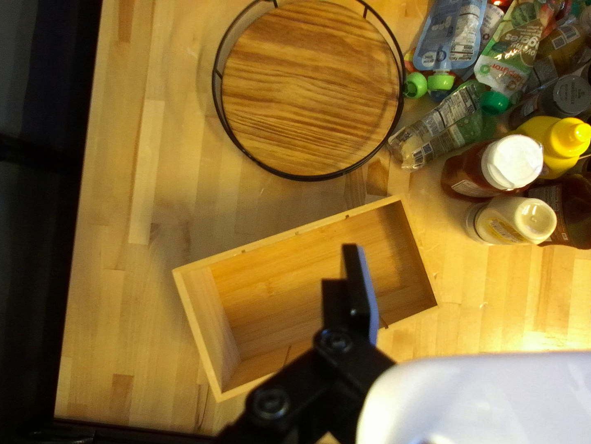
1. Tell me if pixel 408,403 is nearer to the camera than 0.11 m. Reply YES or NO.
YES
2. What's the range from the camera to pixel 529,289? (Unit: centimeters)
roughly 55.4 cm
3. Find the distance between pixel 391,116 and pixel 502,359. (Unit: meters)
roughly 0.502 m
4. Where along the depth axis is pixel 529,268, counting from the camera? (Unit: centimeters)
roughly 55.5 cm
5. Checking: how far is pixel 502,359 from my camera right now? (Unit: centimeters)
roughly 7.8 cm
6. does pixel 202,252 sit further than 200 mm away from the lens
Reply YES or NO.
YES
